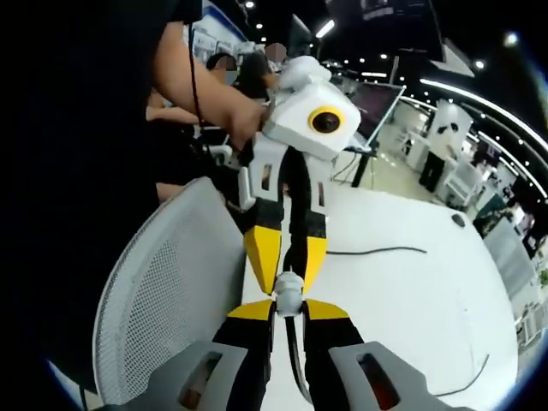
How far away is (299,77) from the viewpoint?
0.384 ft

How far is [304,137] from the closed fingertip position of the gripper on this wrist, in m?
0.13

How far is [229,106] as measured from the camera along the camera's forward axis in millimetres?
200

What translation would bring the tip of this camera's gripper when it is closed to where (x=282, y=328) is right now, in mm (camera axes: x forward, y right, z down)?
(119, -3, 121)

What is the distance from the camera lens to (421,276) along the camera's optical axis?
1.129ft

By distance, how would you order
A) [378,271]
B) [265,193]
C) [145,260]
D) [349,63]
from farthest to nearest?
[349,63], [378,271], [145,260], [265,193]

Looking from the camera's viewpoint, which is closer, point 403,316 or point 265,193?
point 265,193

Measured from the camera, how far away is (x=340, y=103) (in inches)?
4.53

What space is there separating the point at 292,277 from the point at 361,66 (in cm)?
635.2

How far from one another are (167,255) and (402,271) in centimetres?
47.6

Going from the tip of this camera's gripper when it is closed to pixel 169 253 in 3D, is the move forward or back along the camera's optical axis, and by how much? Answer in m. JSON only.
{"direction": "forward", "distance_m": 0.072}

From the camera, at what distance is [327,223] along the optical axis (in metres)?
0.44

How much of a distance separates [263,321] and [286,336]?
0.692 ft

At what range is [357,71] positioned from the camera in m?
3.98

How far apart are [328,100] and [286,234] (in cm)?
31.2

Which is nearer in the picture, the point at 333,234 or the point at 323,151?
the point at 323,151

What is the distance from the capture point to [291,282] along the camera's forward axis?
11.7 centimetres

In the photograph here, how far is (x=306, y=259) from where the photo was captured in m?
0.13

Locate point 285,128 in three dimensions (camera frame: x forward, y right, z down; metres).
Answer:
(0.136, 0.003, -0.069)

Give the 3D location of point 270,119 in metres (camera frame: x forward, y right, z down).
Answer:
(0.134, -0.010, -0.076)

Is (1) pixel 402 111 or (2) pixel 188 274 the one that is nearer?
(2) pixel 188 274

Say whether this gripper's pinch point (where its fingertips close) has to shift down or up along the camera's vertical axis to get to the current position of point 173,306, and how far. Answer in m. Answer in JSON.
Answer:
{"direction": "down", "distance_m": 0.058}

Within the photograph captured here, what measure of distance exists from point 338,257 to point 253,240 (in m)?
0.29

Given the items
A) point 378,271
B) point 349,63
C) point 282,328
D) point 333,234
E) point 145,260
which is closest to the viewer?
point 145,260

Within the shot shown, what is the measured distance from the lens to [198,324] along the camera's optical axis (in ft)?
0.67

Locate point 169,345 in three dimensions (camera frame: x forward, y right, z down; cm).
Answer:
(14.5, -13.9, 16.4)

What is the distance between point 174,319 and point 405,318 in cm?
41.1
